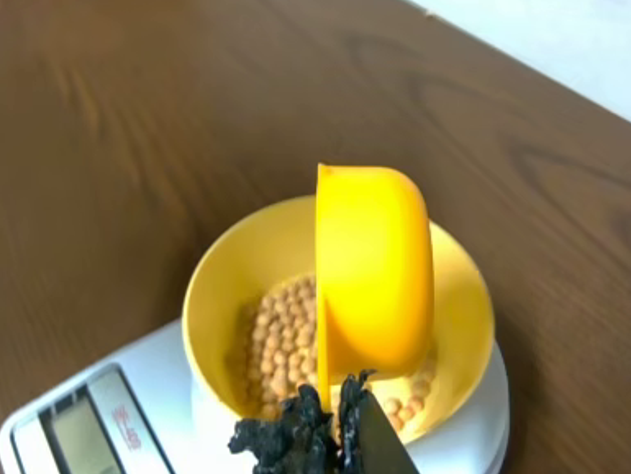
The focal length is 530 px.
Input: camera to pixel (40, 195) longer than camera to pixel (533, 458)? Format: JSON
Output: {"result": true}
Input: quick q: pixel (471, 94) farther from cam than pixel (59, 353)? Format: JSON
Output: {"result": true}
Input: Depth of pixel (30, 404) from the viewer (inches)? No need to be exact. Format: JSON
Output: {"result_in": 10}
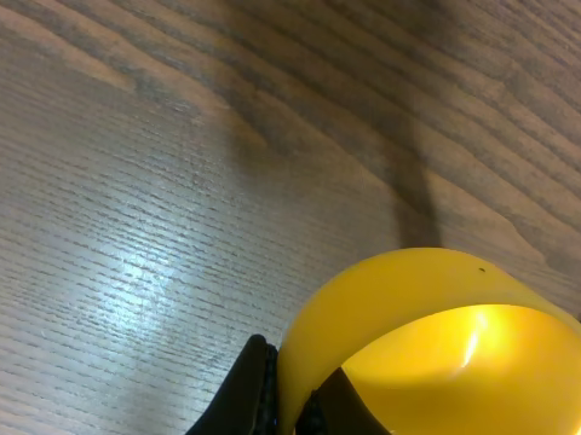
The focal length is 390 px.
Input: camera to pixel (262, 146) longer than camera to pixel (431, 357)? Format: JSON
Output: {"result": true}
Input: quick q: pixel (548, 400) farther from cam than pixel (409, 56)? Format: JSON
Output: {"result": false}
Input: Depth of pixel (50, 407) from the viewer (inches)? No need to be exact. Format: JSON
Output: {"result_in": 8}
